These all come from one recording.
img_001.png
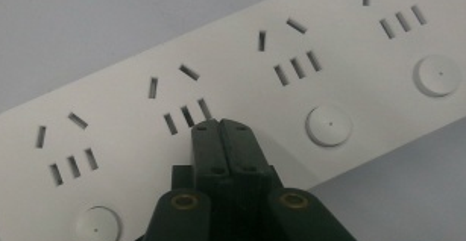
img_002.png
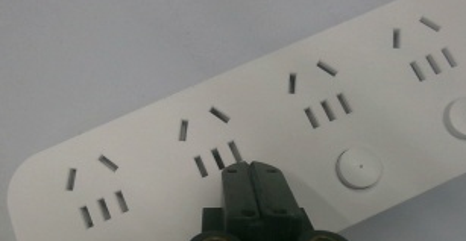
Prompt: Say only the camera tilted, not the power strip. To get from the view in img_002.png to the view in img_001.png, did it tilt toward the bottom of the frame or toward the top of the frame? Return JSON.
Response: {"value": "toward the bottom of the frame"}

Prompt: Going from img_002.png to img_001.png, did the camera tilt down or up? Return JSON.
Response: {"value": "down"}

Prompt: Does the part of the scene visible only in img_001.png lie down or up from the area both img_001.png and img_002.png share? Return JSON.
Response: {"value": "down"}

